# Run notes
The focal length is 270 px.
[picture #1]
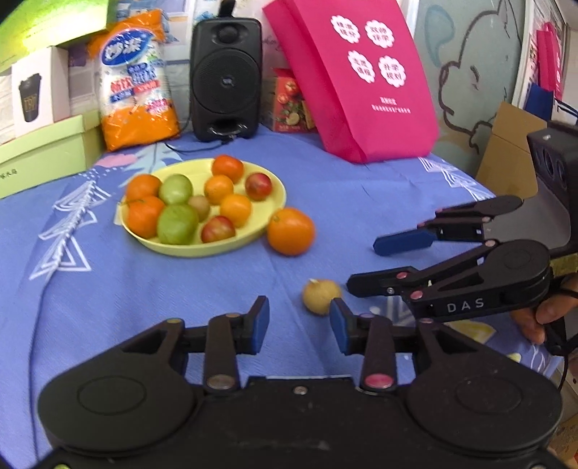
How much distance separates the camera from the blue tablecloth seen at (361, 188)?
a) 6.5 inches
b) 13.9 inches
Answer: b) 13.9 inches
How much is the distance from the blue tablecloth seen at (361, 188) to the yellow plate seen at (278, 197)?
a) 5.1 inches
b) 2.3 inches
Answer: a) 5.1 inches
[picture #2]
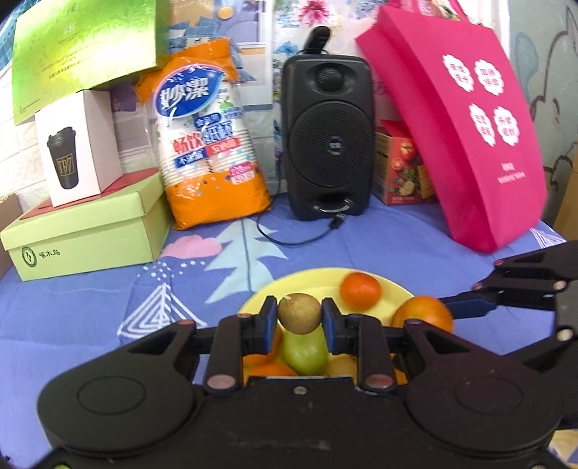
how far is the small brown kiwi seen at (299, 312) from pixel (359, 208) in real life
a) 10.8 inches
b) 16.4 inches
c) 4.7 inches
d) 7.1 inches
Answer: a) 10.8 inches
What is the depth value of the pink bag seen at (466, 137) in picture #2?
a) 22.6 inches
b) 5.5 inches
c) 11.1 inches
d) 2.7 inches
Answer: c) 11.1 inches
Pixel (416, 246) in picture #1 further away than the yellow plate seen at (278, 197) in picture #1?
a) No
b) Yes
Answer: a) No
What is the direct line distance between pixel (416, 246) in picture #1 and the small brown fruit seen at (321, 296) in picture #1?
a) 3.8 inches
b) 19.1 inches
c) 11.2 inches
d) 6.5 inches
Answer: a) 3.8 inches
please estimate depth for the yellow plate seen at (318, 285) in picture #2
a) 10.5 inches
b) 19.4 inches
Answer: a) 10.5 inches
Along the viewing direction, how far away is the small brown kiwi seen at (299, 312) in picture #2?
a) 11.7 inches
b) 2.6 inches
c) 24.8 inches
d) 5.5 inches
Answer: d) 5.5 inches
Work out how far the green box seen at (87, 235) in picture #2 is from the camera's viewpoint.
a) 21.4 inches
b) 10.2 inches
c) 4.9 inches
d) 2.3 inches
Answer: b) 10.2 inches
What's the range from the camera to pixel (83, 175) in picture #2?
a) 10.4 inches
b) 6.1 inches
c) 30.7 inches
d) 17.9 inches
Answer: a) 10.4 inches
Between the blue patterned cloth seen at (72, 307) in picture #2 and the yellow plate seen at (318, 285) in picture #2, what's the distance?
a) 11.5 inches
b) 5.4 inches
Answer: a) 11.5 inches
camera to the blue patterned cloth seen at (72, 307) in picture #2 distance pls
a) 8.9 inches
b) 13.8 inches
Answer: a) 8.9 inches
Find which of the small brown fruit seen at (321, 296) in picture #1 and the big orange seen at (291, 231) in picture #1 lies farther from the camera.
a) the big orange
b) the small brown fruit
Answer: a) the big orange
